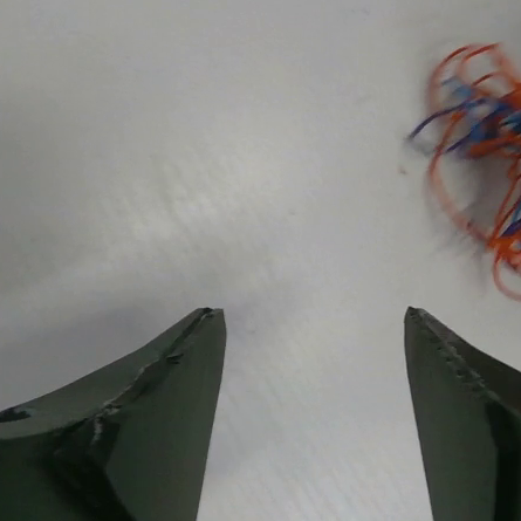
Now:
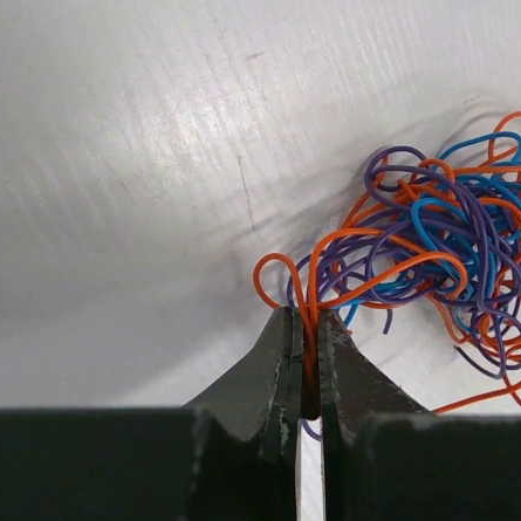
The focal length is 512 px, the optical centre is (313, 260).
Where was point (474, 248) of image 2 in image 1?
moved
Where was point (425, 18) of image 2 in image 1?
[304, 38]
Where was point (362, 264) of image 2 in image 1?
moved
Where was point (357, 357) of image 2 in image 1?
on the gripper
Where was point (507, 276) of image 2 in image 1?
moved
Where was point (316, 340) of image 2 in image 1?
on the gripper
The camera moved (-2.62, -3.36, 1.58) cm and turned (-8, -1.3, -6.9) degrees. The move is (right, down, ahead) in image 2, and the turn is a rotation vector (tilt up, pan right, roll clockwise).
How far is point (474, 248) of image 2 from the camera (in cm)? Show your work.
In image 1: it moved, so can't triangulate
Estimated depth ≈ 17.2 cm
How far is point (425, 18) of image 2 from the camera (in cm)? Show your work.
In image 1: (304, 38)
Lens distortion: small
Without the rotation = (304, 38) rotated by (8, 1.3, 6.9) degrees = (349, -52)
Shift in x = 349 − 425 = -76 px
Pixels from centre = 349 − 313 = 36 px
Depth = (focal length × move right − pixels from centre × move ahead) ÷ shift = (512 × (-2.62) − 36 × 1.58) ÷ (-76) = (-1341.44 − 56.88) ÷ (-76) = -1398.32 ÷ (-76) = 18.4 cm
